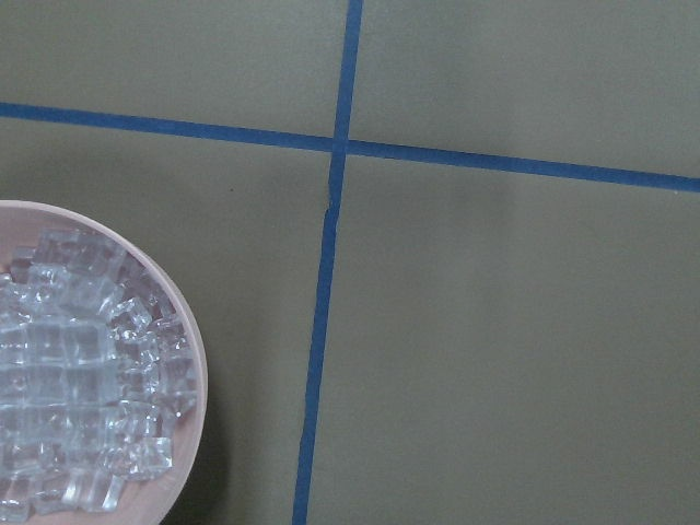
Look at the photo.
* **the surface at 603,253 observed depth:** 36.0 centimetres
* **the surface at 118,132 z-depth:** 35.2 centimetres
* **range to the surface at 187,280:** 35.4 centimetres
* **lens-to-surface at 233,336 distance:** 35.5 centimetres
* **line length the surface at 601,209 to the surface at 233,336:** 27.5 centimetres
